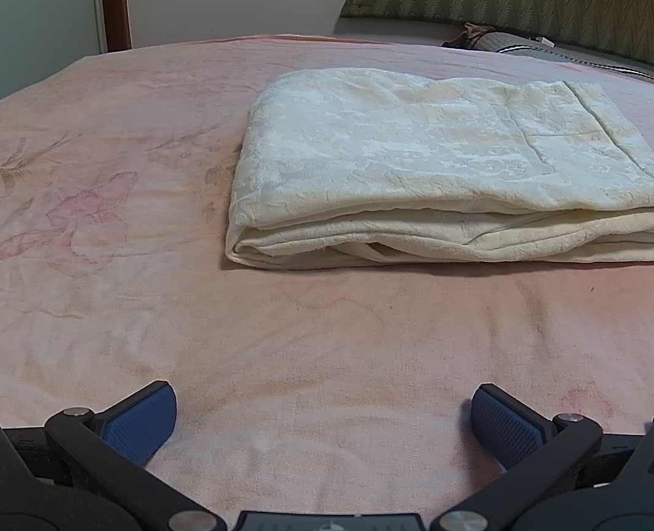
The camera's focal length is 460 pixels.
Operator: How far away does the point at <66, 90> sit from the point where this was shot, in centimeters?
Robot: Depth: 48.2 centimeters.
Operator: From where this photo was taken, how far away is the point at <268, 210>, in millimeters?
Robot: Roughly 199 millimeters from the viewpoint.
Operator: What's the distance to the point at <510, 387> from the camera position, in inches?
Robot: Its depth is about 6.3 inches.
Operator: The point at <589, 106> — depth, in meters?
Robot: 0.322 meters.
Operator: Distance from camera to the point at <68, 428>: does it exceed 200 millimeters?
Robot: nope
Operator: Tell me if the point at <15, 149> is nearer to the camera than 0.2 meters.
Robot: nope
